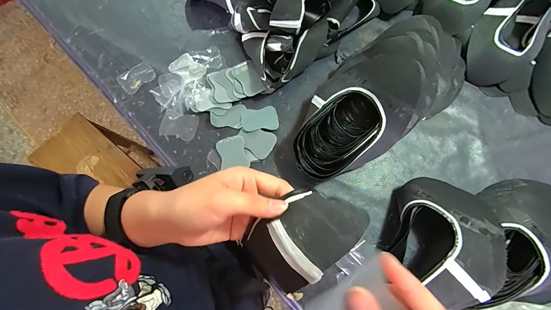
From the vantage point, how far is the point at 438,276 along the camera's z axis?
1.261 feet

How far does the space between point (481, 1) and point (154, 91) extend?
2.445 feet

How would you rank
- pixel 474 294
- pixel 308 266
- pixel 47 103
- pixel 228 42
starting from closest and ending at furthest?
pixel 308 266, pixel 474 294, pixel 228 42, pixel 47 103

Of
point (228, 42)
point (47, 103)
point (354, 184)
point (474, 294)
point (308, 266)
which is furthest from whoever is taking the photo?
point (47, 103)

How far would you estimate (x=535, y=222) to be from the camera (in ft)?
1.345

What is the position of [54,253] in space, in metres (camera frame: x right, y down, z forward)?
(-0.165, 0.074, 0.183)

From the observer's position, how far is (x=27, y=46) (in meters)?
1.452

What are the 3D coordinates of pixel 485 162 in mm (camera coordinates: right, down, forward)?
(442, 15, 516)

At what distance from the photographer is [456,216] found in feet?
1.385

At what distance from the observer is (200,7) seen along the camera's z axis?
0.616 m

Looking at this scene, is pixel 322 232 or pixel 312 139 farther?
pixel 312 139

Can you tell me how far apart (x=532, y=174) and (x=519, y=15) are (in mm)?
358

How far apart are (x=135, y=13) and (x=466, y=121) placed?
0.804 meters

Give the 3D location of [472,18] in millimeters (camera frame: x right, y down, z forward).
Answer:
(436, -302, 543)

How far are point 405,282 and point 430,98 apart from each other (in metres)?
0.399

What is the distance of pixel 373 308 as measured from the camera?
0.491 ft

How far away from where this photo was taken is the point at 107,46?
22.66 inches

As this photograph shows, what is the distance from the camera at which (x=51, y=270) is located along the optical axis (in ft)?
0.572

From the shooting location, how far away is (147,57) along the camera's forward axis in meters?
0.564

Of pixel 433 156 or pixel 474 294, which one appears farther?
pixel 433 156

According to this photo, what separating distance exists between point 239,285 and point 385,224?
0.986 ft

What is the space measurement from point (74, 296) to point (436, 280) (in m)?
0.463

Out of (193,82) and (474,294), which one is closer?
(474,294)
